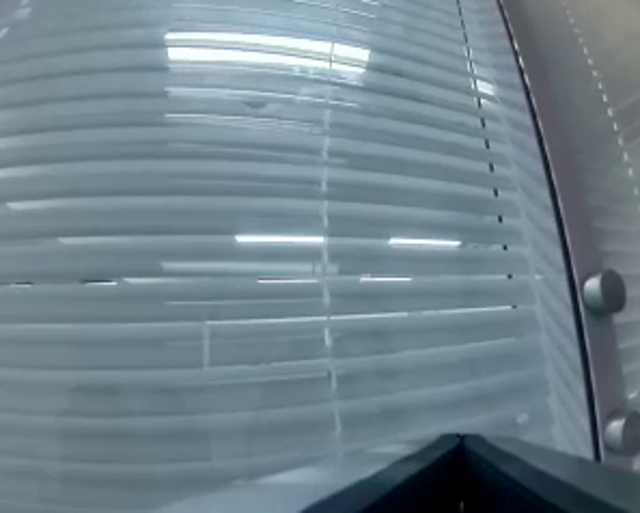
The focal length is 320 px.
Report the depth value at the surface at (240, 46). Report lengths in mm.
~200 millimeters.
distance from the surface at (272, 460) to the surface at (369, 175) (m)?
~0.147 meters.
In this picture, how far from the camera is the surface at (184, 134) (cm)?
~17.8 centimeters.
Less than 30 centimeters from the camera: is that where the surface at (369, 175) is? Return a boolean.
True
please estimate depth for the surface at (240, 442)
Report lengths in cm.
~13.5 centimeters.
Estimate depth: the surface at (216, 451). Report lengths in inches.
~5.3 inches.
